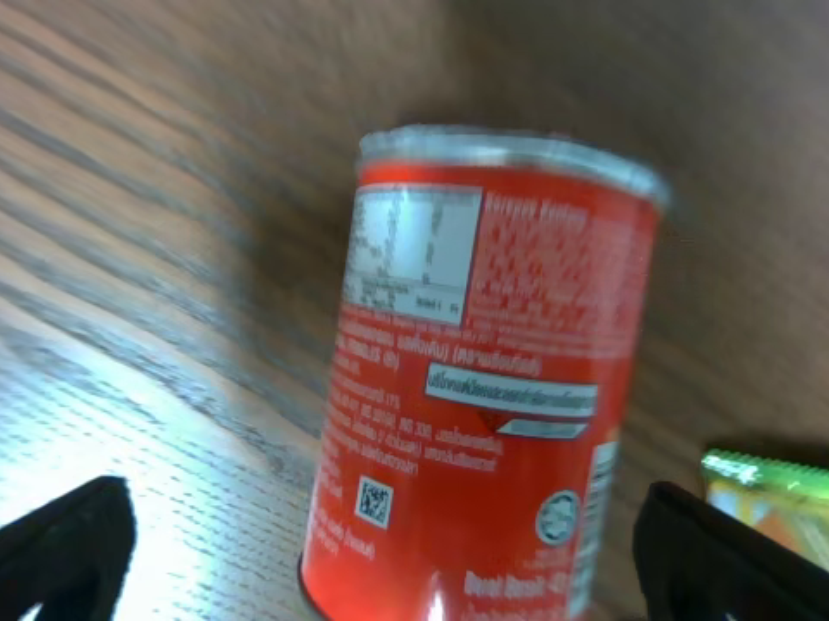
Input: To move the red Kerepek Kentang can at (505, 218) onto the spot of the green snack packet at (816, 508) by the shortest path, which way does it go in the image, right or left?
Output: right
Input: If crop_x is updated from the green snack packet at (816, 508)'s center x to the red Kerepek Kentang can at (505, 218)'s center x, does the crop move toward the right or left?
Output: left
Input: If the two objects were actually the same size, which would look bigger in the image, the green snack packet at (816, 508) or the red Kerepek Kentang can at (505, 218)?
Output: the red Kerepek Kentang can
